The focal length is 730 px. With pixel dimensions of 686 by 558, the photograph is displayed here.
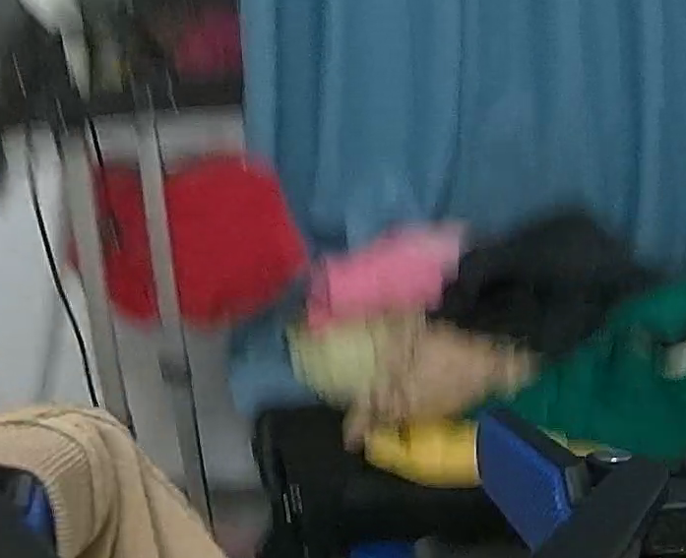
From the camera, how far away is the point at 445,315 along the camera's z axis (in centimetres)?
117.4

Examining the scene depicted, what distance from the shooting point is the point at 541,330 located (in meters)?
1.105

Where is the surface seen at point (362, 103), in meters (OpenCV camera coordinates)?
(0.038, -0.323, 1.327)

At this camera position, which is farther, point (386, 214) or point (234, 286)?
point (386, 214)

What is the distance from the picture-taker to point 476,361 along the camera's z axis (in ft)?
3.542

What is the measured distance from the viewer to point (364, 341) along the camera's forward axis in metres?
1.159

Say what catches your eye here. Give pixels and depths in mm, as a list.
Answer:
- metal stand (158,277): 1109 mm

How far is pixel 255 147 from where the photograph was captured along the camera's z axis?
1.309m

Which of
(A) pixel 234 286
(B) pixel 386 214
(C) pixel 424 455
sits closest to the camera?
(C) pixel 424 455

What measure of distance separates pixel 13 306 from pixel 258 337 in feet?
2.073

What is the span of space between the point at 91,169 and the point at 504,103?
815mm

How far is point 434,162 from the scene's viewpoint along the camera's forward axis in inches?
53.48

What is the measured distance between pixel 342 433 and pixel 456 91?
2.173ft

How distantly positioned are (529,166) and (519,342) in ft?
1.459

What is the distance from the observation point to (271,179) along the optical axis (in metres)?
1.103

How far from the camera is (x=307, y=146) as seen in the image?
1350 mm

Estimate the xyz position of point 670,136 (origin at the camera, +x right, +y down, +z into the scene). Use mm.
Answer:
(668, -282, 1360)

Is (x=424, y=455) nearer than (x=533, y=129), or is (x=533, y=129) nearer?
(x=424, y=455)
